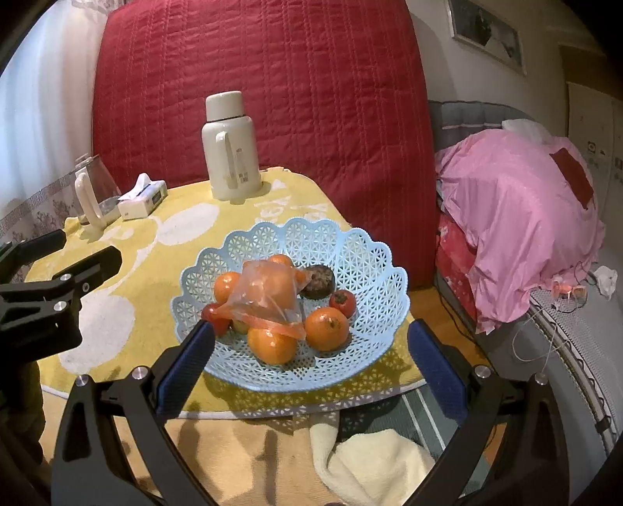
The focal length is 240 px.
Query: I want to know how far the point at (363, 250) is from the point at (480, 214).
(A) 1983 mm
(B) 4259 mm
(C) 923 mm
(D) 430 mm
Result: C
Query: Estimate, in the real 3D scene, the distance from the point at (433, 272) to the point at (271, 374).
(A) 884 mm
(B) 1287 mm
Result: B
Query: What's the spatial distance between the point at (238, 330) and the point at (178, 354)?
(A) 295 mm
(B) 629 mm
(C) 138 mm
(D) 65 mm
Result: C
Query: What's the camera's distance to the point at (480, 214)?
(A) 1347 mm
(B) 846 mm
Result: B
Query: ok so the point at (178, 354) and the point at (433, 272), which one is further away from the camera in this shot
(A) the point at (178, 354)
(B) the point at (433, 272)
Result: B
Query: distance camera the point at (271, 374)
(A) 173 mm
(B) 88 mm
Result: A
Query: What's the distance to the point at (238, 330) from the camera position?
(A) 122 mm
(B) 211 mm
Result: B
